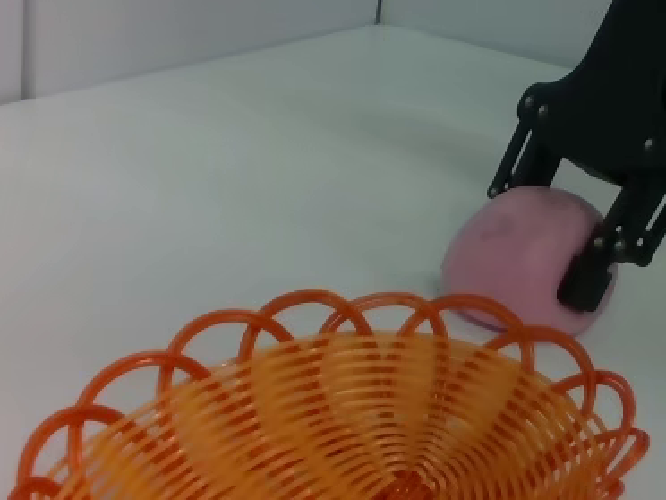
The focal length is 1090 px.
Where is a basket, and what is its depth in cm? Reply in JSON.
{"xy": [348, 482], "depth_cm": 29.4}
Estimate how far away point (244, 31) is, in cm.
72.8
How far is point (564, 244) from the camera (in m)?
0.396
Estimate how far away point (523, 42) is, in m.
0.867
